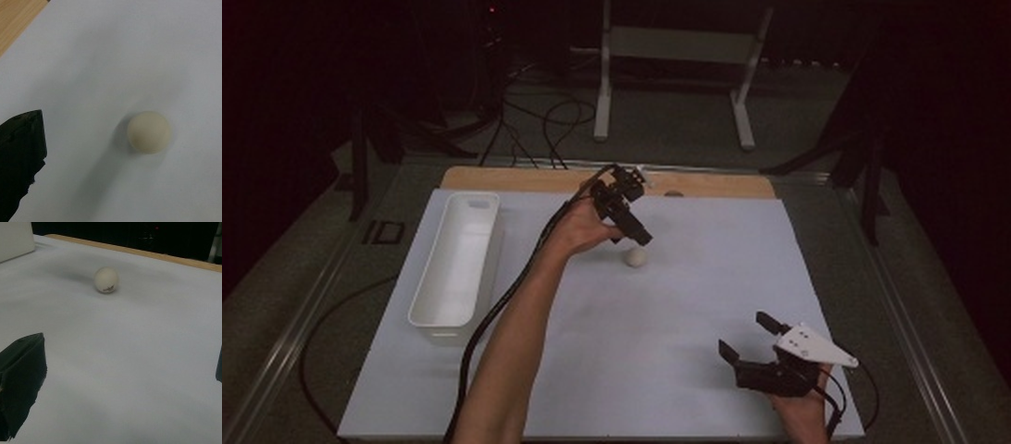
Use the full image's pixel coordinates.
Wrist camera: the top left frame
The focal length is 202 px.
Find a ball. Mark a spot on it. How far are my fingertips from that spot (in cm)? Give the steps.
Where the fingertips would meet: at (142, 124), depth: about 11.4 cm
Ball: at (149, 132), depth: about 17.1 cm
Ahead = object depth - fingertip depth = 17.1 - 11.4 = 5.7 cm
Right of the fingertips: about 1.1 cm
Down from the fingertips: about 1.1 cm
Distance = sqrt(ahead^2 + right^2 + down^2) = sqrt(5.7^2 + 1.1^2 + 1.1^2) = 5.9 cm
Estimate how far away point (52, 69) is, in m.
0.221
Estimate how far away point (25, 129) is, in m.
0.074
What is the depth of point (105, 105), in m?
0.213
